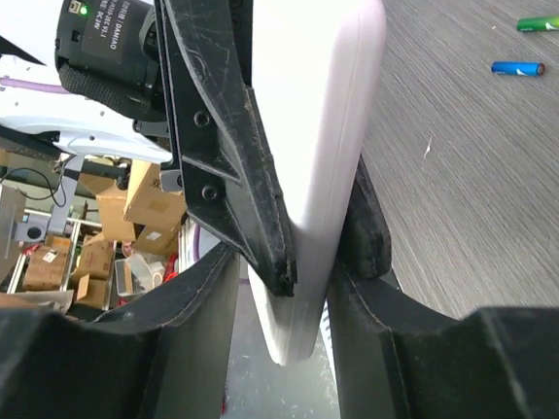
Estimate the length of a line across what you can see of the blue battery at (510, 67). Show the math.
Physical span ~ 4.3 cm
Edge pixels: (491, 67), (544, 69)
Span in the image = sqrt((544 - 491)**2 + (69 - 67)**2) = 53 px
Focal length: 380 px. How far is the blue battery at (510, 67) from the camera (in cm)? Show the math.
Depth = focal length * physical span / span in the image = 380 * 4.3 / 53 = 30.8 cm
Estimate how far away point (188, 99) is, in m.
0.144
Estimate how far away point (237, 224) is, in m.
0.136
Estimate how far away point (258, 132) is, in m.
0.110
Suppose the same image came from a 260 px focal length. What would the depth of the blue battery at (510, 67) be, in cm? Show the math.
Depth = focal length * physical span / span in the image = 260 * 4.3 / 53 = 21.1 cm
